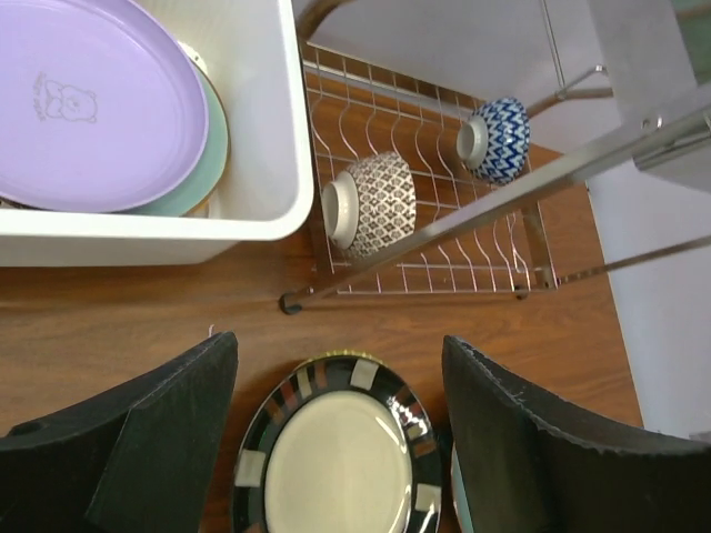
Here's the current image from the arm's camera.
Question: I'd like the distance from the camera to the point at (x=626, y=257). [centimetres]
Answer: Somewhere near 87.6 centimetres.

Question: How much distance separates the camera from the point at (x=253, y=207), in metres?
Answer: That's 0.349 metres.

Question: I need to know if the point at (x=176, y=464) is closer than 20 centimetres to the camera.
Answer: Yep.

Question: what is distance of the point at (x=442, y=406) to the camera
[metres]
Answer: It's about 0.531 metres away.

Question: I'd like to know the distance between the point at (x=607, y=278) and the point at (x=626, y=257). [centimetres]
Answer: Roughly 7.9 centimetres.

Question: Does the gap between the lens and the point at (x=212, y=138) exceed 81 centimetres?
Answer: Nope.

